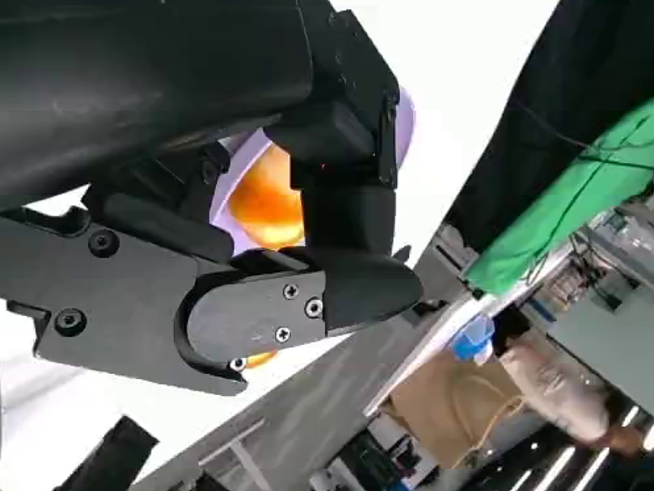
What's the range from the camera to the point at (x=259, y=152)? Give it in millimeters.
~292 millimeters
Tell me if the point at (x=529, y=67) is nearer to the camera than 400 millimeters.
no
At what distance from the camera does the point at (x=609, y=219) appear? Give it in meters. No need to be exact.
~1.57 meters
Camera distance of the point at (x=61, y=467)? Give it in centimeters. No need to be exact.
~48 centimeters
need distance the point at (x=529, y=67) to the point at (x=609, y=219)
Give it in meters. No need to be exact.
~1.03 meters
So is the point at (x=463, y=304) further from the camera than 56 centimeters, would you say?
yes
